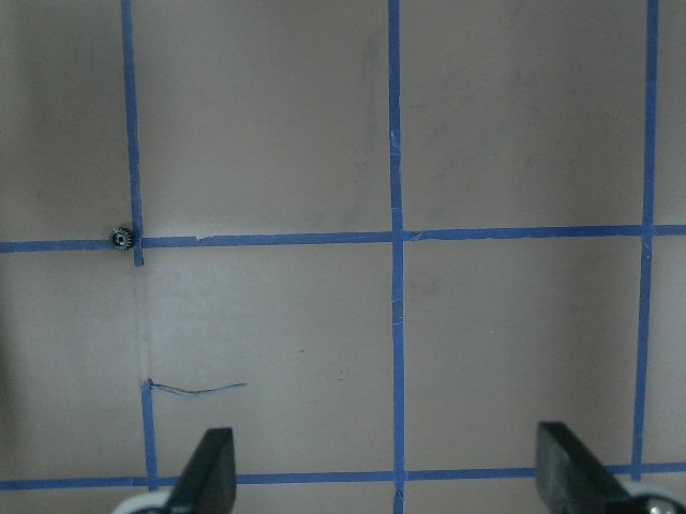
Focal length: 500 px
sensor-to-point column 295, row 382 distance - 48.9 cm
estimated depth of point column 274, row 369 - 48.7 cm
depth reading for point column 154, row 212 - 47.1 cm
